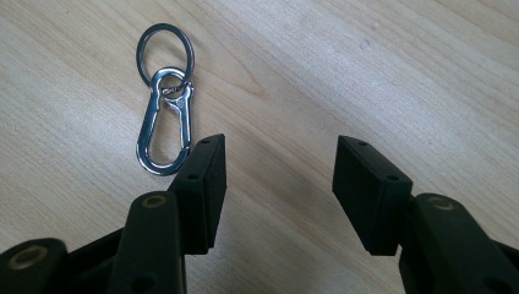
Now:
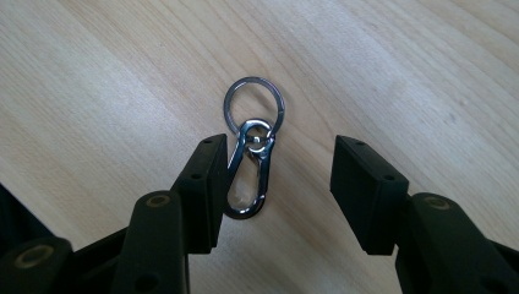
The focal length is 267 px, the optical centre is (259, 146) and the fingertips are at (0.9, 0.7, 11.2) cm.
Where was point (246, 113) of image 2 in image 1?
[157, 65]
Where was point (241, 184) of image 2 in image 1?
[162, 137]
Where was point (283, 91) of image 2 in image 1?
[195, 40]
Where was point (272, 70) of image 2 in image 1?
[182, 21]
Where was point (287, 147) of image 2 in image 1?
[207, 95]
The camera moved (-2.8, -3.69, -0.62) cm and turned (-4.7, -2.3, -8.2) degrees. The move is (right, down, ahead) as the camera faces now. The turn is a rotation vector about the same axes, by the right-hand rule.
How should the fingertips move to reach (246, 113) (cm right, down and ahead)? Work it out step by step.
Match in image 1: (157, 65)
Lens distortion: small
With the camera's turn undone = (157, 65) rotated by (4.7, 2.3, 8.2) degrees = (180, 28)
Shift in y = 28 - 113 = -85 px
Pixels from centre = 28 - 146 = -118 px
Depth = (focal length * move down - pixels from centre * move ahead) / shift = (267 * (-3.69) - (-118) * (-0.62)) / (-85) = (-985.23 - 73.16) / (-85) = -1058.39 / (-85) = 12.5 cm
Right of the camera = (x - centre x) * depth / focal length = (246 - 259) * 12.5 / 267 = -0.6 cm
Down from the camera = (y - centre y) * depth / focal length = (113 - 146) * 12.5 / 267 = -1.5 cm
Offset = (right, down, depth) - fingertips = (-0.6, -1.5, 12.5) - (0.9, 0.7, 11.2) = (-1.5, -2.2, 1.3) cm
If I closed now, would that point be between the fingertips? no
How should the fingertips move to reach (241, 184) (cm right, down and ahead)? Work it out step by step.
Match in image 1: (162, 137)
Lens distortion: small
With the camera's turn undone = (162, 137) rotated by (4.7, 2.3, 8.2) degrees = (177, 102)
Shift in y = 102 - 184 = -82 px
Pixels from centre = 102 - 146 = -44 px
Depth = (focal length * move down - pixels from centre * move ahead) / shift = (267 * (-3.69) - (-44) * (-0.62)) / (-82) = (-985.23 - 27.28) / (-82) = -1012.51 / (-82) = 12.3 cm
Right of the camera = (x - centre x) * depth / focal length = (241 - 259) * 12.3 / 267 = -0.8 cm
Down from the camera = (y - centre y) * depth / focal length = (184 - 146) * 12.3 / 267 = 1.8 cm
Offset = (right, down, depth) - fingertips = (-0.8, 1.8, 12.3) - (0.9, 0.7, 11.2) = (-1.7, 1.1, 1.1) cm
If I closed now, would that point be between the fingertips? maybe
